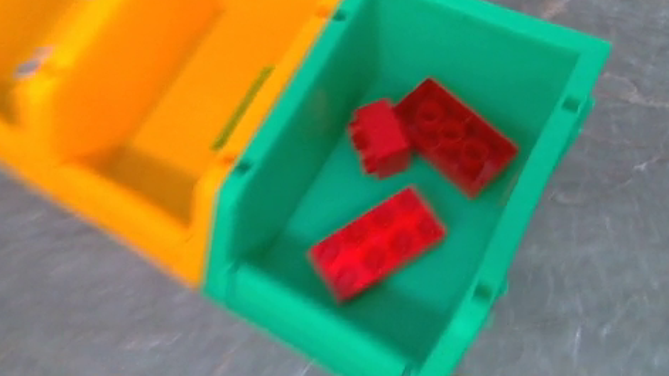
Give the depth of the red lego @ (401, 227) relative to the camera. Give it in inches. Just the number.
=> 11
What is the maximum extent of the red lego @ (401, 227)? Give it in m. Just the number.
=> 0.07
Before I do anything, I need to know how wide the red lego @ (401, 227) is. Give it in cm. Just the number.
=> 3
